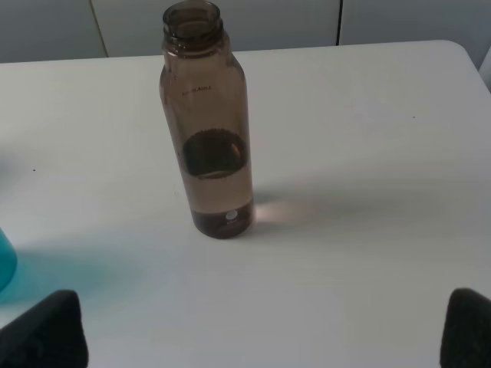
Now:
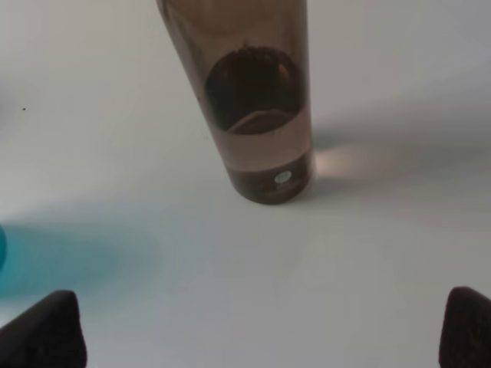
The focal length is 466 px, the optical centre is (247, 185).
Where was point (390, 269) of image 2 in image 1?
[304, 283]
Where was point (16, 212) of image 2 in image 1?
[25, 242]
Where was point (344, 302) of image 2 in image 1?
[272, 305]
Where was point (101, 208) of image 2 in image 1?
[93, 240]
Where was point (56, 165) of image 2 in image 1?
[59, 210]
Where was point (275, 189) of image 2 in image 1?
[226, 224]
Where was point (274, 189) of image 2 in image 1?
[225, 224]
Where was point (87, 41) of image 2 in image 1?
[89, 123]
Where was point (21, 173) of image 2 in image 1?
[30, 214]
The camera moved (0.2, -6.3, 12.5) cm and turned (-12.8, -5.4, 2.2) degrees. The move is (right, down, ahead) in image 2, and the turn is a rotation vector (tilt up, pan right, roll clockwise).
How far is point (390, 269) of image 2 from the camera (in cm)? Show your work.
Same point in image 1: (304, 283)
Lens distortion: small
Without the rotation = (304, 283) rotated by (12.8, 5.4, -2.2) degrees = (349, 175)
Disparity in y = 175 - 269 = -94 px
Pixels from centre = 175 - 185 = -10 px
Depth = (focal length × move down - pixels from centre × move ahead) / disparity = (466 × (-6.3) - (-10) × 12.5) / (-94) = (-2935.8 - (-125)) / (-94) = -2810.8 / (-94) = 29.9 cm
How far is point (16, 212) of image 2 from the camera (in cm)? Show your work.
Same point in image 1: (25, 242)
Lens distortion: small
Without the rotation = (25, 242) rotated by (12.8, 5.4, -2.2) degrees = (78, 145)
Disparity in y = 145 - 212 = -67 px
Pixels from centre = 145 - 185 = -40 px
Depth = (focal length × move down - pixels from centre × move ahead) / disparity = (466 × (-6.3) - (-40) × 12.5) / (-67) = (-2935.8 - (-500)) / (-67) = -2435.8 / (-67) = 36.4 cm
